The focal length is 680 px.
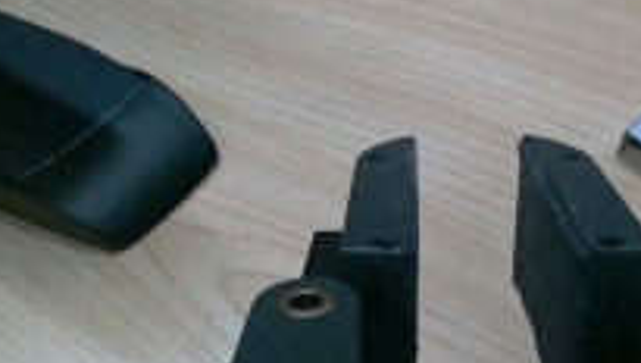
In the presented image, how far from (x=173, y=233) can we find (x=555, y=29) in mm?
136

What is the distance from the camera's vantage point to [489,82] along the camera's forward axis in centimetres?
20.2

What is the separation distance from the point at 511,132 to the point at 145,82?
0.102 meters

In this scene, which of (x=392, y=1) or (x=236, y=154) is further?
(x=392, y=1)

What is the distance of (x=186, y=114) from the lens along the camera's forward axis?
0.188 metres

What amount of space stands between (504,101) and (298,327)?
14.6 centimetres

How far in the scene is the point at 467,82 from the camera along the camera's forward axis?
0.202 m

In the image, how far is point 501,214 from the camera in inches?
6.70

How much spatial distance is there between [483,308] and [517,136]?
5.6 centimetres

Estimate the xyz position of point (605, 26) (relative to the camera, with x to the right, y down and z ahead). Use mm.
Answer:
(95, -52, 215)

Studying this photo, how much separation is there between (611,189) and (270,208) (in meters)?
0.107

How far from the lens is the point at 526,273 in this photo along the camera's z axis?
0.095 meters

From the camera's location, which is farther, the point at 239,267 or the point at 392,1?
the point at 392,1

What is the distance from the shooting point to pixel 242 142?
0.636 feet

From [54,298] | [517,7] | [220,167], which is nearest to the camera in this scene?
[54,298]

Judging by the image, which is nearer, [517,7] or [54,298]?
[54,298]

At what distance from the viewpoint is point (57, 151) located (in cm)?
17.7

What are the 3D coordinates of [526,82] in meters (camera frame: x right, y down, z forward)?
(0.063, -0.030, 0.200)

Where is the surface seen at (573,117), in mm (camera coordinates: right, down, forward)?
(74, -19, 190)

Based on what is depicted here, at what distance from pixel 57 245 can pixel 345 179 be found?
0.237 ft

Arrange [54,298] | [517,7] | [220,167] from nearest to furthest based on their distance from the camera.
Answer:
[54,298] → [220,167] → [517,7]

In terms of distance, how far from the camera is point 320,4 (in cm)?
23.3

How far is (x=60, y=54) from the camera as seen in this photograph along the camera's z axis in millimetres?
199
